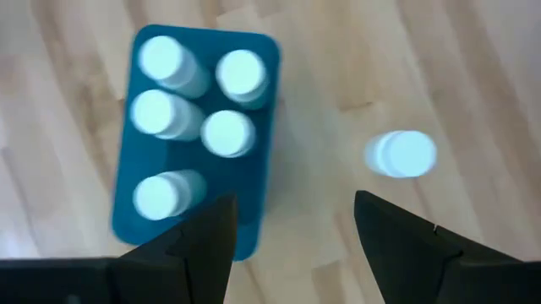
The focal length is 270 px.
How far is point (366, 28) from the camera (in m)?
0.297
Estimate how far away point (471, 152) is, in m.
0.285
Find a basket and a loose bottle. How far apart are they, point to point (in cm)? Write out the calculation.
Basket: at (179, 154), depth ≈ 30.2 cm
Loose bottle: at (401, 155), depth ≈ 22.2 cm
Offset in the image plane ≈ 20.8 cm
Depth offset = 30.2 - 22.2 = 8.0 cm
Distance = √(offset in the image plane² + depth offset²) = √(20.8² + 8.0²) = 22.3 cm
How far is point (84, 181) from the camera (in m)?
0.307
